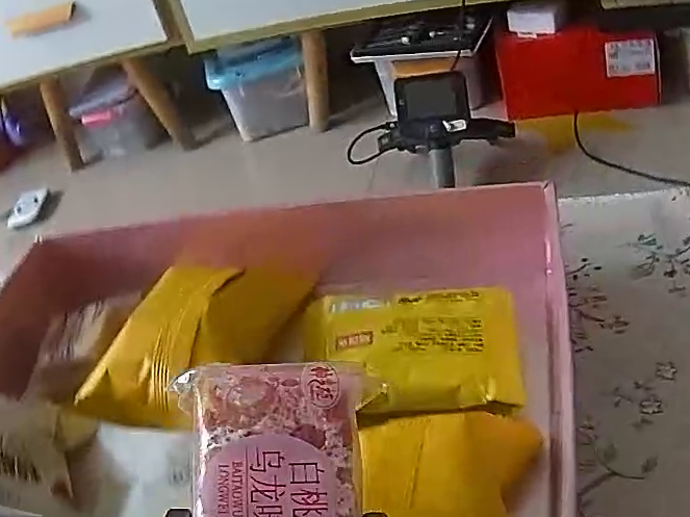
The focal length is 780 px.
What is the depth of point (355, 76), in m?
1.125
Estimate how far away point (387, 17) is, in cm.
102.0
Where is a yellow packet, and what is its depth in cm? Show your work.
Position in the image: (436, 349)
Opposite edges: (307, 358), (519, 347)
Size in pixels = sqrt((519 - 307)^2 + (358 - 347)^2) = 212 px
Physical size ≈ 7.9 cm
Distance from the camera = focal length * physical size / size in pixels = 780 * 7.9 / 212 = 29.1 cm
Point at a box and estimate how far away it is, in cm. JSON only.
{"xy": [581, 68], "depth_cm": 94.2}
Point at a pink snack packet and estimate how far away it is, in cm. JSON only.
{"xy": [275, 503], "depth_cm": 13.4}
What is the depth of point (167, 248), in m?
0.359
